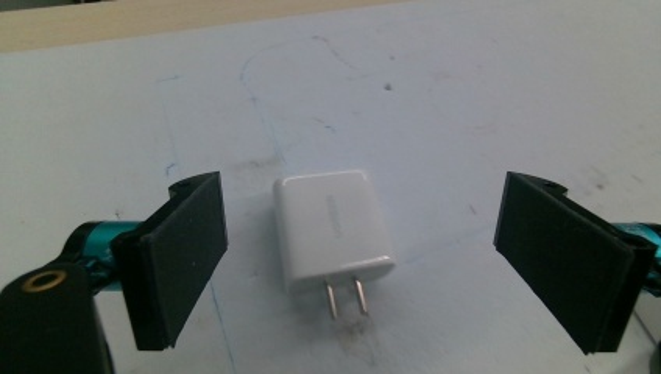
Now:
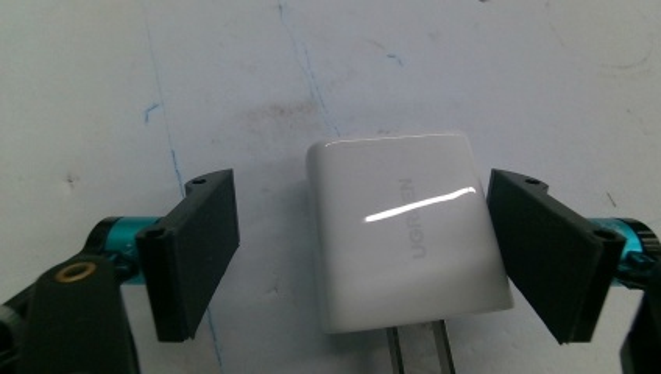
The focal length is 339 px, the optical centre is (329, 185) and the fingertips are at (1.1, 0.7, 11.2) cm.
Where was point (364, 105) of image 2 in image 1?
[310, 158]
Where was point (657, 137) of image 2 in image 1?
[501, 170]
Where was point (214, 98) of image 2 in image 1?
[212, 158]
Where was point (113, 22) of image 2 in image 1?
[142, 113]
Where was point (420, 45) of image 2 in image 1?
[346, 119]
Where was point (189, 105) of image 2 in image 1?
[195, 163]
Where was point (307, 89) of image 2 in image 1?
[273, 150]
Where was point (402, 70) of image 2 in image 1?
[335, 135]
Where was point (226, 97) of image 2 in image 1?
[220, 157]
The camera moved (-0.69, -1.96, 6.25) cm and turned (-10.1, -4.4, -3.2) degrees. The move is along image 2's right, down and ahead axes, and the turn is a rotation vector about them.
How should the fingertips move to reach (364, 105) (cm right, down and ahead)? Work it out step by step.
In image 1: (310, 158)
Lens distortion: small
Corrected for the turn = (310, 158) rotated by (10.1, 4.4, 3.2) degrees = (339, 96)
Shift in x = 339 - 364 = -25 px
Pixels from centre = 339 - 329 = 10 px
Depth = (focal length * move right - pixels from centre * move ahead) / shift = (339 * (-0.69) - 10 * 6.25) / (-25) = (-233.91 - 62.5) / (-25) = -296.41 / (-25) = 11.9 cm
Right of the camera = (x - centre x) * depth / focal length = (364 - 329) * 11.9 / 339 = 1.2 cm
Down from the camera = (y - centre y) * depth / focal length = (105 - 185) * 11.9 / 339 = -2.8 cm
Offset = (right, down, depth) - fingertips = (1.2, -2.8, 11.9) - (1.1, 0.7, 11.2) = (0.1, -3.5, 0.7) cm
Would the fingertips close on that exact spot? no
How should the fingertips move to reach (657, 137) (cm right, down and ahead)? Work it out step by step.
In image 1: (501, 170)
Lens distortion: small
Corrected for the turn = (501, 170) rotated by (10.1, 4.4, 3.2) degrees = (542, 118)
Shift in x = 542 - 657 = -115 px
Pixels from centre = 542 - 329 = 213 px
Depth = (focal length * move right - pixels from centre * move ahead) / shift = (339 * (-0.69) - 213 * 6.25) / (-115) = (-233.91 - 1331.25) / (-115) = -1565.16 / (-115) = 13.6 cm
Right of the camera = (x - centre x) * depth / focal length = (657 - 329) * 13.6 / 339 = 13.2 cm
Down from the camera = (y - centre y) * depth / focal length = (137 - 185) * 13.6 / 339 = -1.9 cm
Offset = (right, down, depth) - fingertips = (13.2, -1.9, 13.6) - (1.1, 0.7, 11.2) = (12.1, -2.6, 2.4) cm
Would the fingertips close on that exact spot? no
